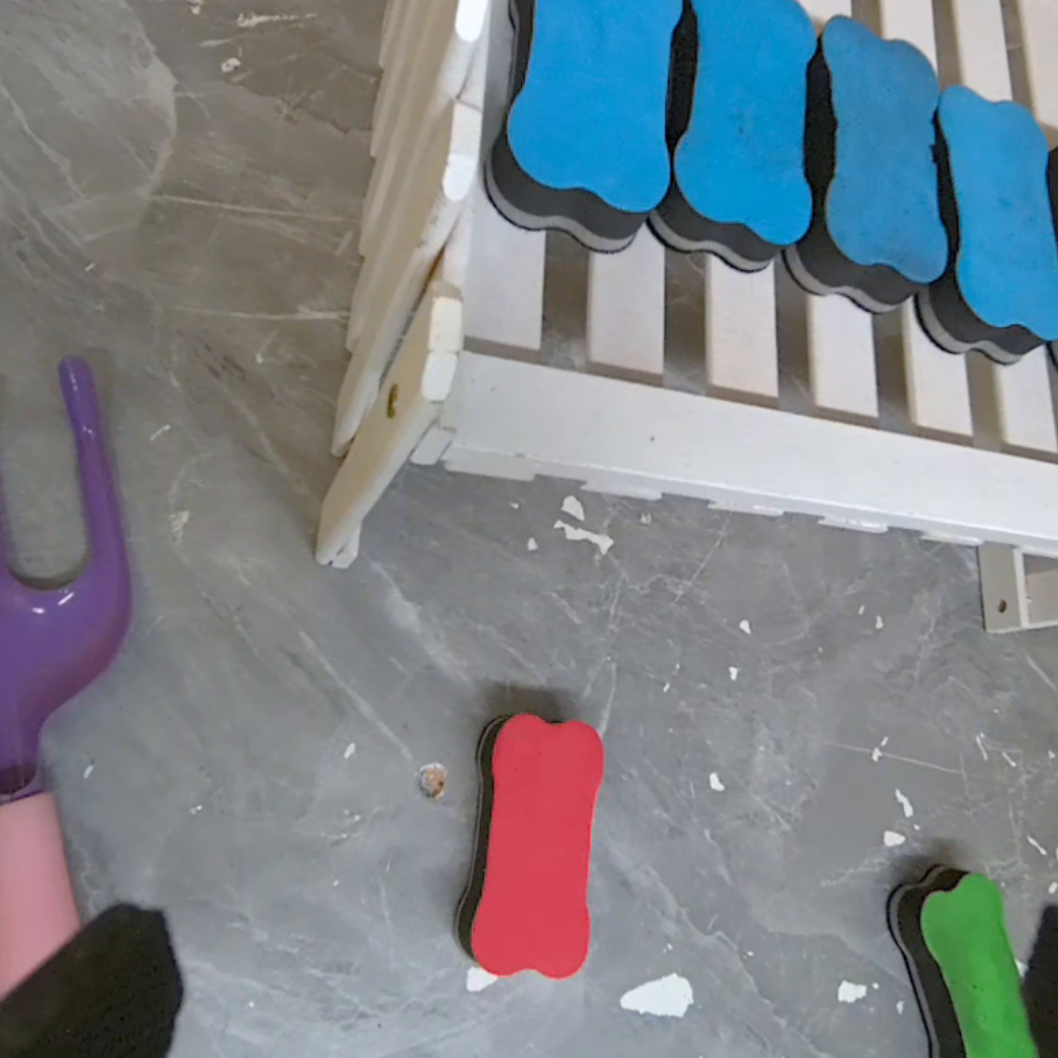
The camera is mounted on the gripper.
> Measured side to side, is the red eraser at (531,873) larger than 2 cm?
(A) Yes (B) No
(A) Yes
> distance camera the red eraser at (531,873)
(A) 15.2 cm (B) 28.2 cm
(B) 28.2 cm
